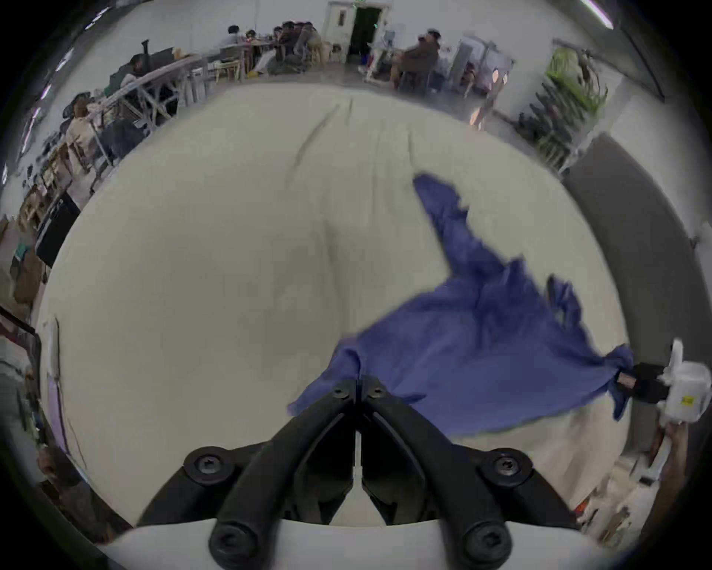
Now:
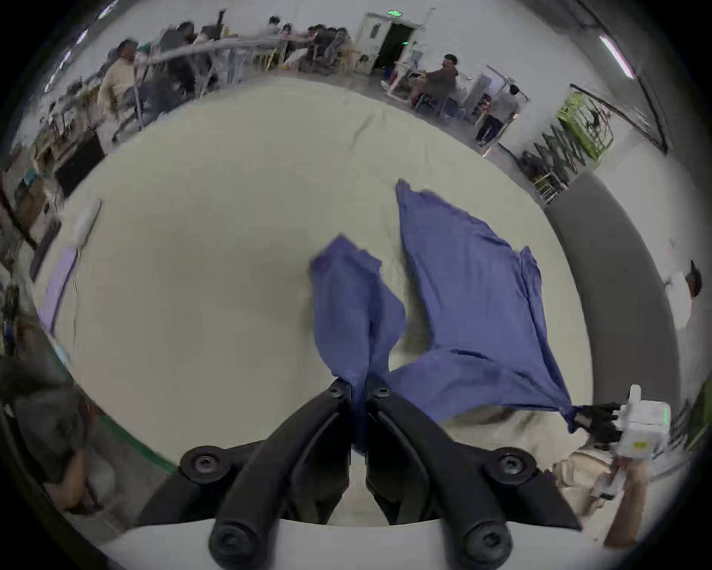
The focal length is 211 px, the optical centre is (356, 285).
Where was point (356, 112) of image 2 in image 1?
[307, 109]
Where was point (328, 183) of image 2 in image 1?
[241, 255]
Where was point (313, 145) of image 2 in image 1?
[232, 185]
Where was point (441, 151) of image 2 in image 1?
[430, 135]
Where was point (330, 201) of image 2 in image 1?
[243, 294]
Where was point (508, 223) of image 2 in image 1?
[532, 222]
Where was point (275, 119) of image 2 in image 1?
[196, 155]
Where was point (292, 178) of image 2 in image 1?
[194, 261]
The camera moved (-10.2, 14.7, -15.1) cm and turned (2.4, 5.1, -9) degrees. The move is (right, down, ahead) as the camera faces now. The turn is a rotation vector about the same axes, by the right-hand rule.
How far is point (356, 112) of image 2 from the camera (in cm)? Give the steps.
Same point in image 1: (307, 109)
Lens distortion: too large to triangulate
Depth by eye ≈ 62.8 cm
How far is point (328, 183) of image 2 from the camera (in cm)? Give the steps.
Same point in image 1: (241, 255)
Lens distortion: too large to triangulate
Depth by eye ≈ 37.7 cm
